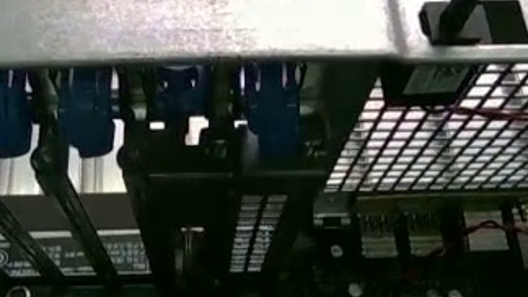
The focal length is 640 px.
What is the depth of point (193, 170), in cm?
15.0
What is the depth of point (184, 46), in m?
0.114
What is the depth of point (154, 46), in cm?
11.4
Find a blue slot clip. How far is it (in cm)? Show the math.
Pixel: (87, 119)
Edge pixels: (57, 114), (114, 111)
Size in the image = √((114 - 57)² + (114 - 111)²) = 57 px
True size ≈ 1.2 cm
Distance = focal length · true size / size in the image = 640 · 1.2 / 57 = 13.5 cm
